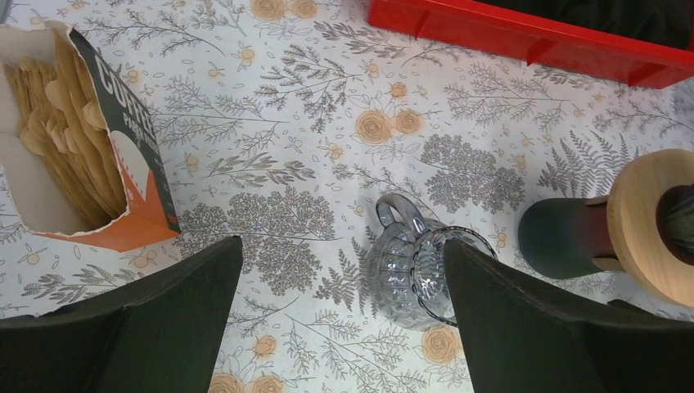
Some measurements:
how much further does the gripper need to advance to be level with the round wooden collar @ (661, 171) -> 10.6 cm.
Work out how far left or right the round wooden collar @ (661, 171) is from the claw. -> 24.0 cm to the right.
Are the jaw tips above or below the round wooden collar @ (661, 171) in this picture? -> Below.
